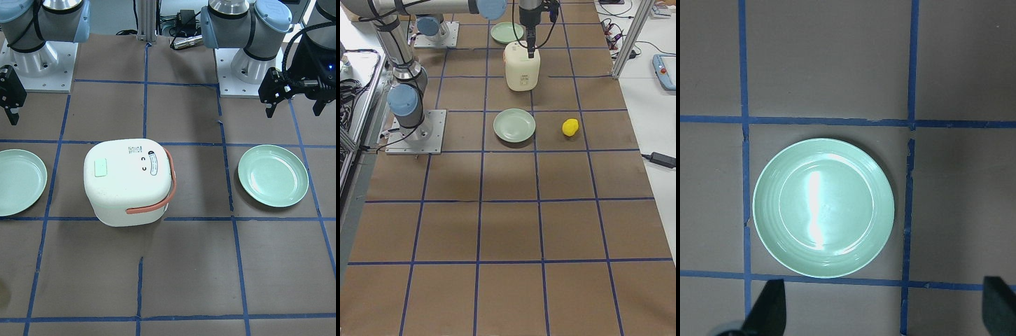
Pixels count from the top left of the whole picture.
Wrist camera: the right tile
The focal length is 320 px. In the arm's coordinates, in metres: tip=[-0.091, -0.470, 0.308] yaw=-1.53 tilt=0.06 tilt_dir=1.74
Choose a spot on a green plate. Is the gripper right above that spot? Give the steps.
Green plate: at (823, 208)
Going straight down, the gripper lands at: (877, 185)
Gap right in the image ≈ -0.080 m
Gap up in the image ≈ -0.036 m
Image right, in the arm's axes = (cos(yaw), sin(yaw)) = (cos(-1.53), sin(-1.53)) = (0.041, -0.999)
Image up, in the arm's axes = (-sin(yaw), cos(yaw)) = (0.999, 0.041)
Move = gap right * image right + gap up * image up = -0.080 * (0.041, -0.999) + (-0.036) * (0.999, 0.041) = (-0.039, 0.078) m
Target = tip + move = (-0.091, -0.470) + (-0.039, 0.078) = (-0.130, -0.392) m
Distance to move = sqrt((-0.039)^2 + 0.078^2) = 0.087 m
Lined up (within 0.02 m)? 0.087 >= 0.02, so no
